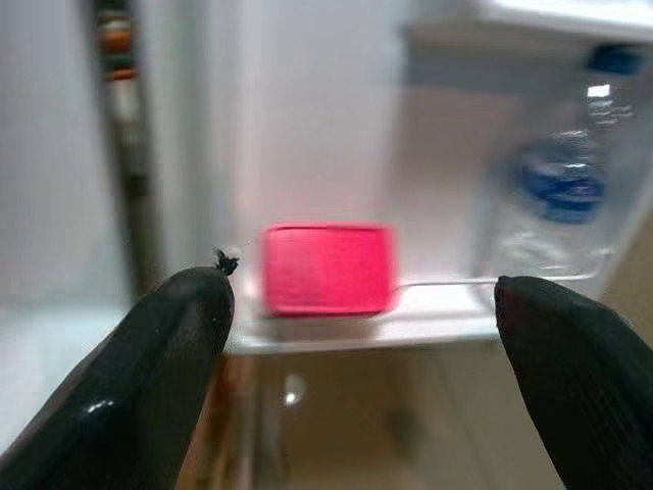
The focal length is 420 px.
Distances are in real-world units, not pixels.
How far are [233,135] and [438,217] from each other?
0.492 feet

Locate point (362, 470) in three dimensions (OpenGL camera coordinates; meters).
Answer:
(0.068, -0.482, -0.900)

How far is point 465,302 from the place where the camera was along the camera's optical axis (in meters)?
0.313

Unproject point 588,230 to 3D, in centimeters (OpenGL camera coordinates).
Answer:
(17.0, 1.3, -27.2)

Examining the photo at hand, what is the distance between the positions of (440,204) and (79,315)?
0.256 metres

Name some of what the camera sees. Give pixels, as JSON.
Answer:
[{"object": "pink box", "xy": [327, 268]}]

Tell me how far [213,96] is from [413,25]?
4.50 inches

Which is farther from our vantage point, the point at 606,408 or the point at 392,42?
the point at 392,42

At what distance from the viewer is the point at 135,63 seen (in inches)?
7.53

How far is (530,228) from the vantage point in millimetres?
261

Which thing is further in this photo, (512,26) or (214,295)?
(512,26)

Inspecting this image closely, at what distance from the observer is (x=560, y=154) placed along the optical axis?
0.802ft

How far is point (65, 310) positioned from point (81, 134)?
5.00 inches

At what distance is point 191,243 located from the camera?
0.845 ft

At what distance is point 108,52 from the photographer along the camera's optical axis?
188 millimetres

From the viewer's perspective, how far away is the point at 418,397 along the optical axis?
914 mm

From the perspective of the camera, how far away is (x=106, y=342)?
6.8 cm

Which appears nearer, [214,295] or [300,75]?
[214,295]
